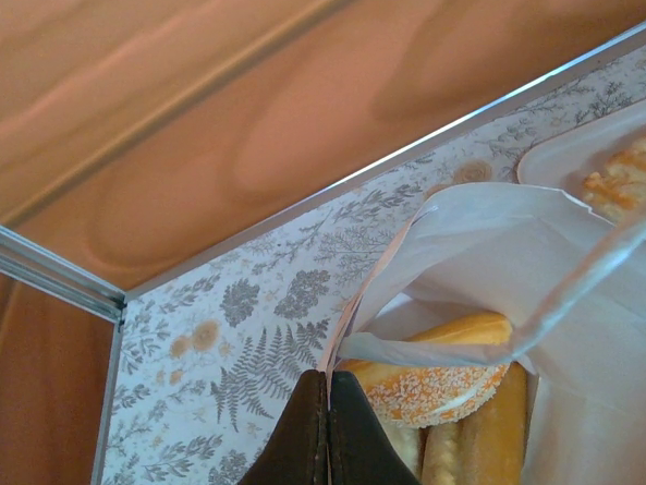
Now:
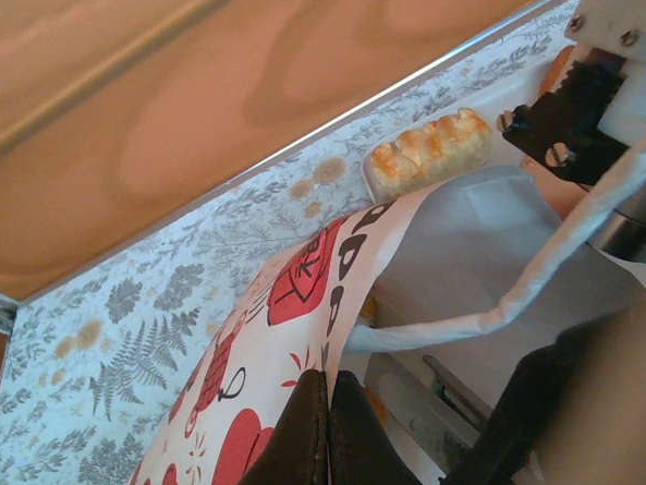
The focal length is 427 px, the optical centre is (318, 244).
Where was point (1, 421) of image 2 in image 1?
[122, 415]
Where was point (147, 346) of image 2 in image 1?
[272, 355]
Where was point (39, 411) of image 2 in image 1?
[160, 410]
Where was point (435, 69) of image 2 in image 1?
[596, 59]
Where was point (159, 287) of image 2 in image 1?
[279, 292]
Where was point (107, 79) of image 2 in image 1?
[238, 72]
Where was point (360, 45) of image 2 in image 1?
[511, 32]
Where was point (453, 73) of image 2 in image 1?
[626, 65]
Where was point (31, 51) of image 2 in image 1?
[167, 44]
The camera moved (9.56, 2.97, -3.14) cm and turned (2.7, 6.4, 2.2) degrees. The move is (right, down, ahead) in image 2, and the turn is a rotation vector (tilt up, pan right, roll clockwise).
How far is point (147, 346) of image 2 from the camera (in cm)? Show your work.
In image 1: (272, 355)
Lens distortion: small
Corrected for the turn = (272, 355) rotated by (-2.7, -6.4, -2.2) degrees = (227, 382)
Disparity in x = 227 − 147 = 80 px
Pixels from centre = 227 − 318 = -91 px
Depth = (focal length × move right − pixels from centre × move ahead) / disparity = (427 × 9.56 − (-91) × (-3.14)) / 80 = (4082.12 − 285.74) / 80 = 3796.38 / 80 = 47.5 cm
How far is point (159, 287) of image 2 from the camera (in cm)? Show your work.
In image 1: (279, 292)
Lens distortion: small
Corrected for the turn = (279, 292) rotated by (-2.7, -6.4, -2.2) degrees = (232, 316)
Disparity in x = 232 − 159 = 73 px
Pixels from centre = 232 − 318 = -86 px
Depth = (focal length × move right − pixels from centre × move ahead) / disparity = (427 × 9.56 − (-86) × (-3.14)) / 73 = (4082.12 − 270.04) / 73 = 3812.08 / 73 = 52.2 cm
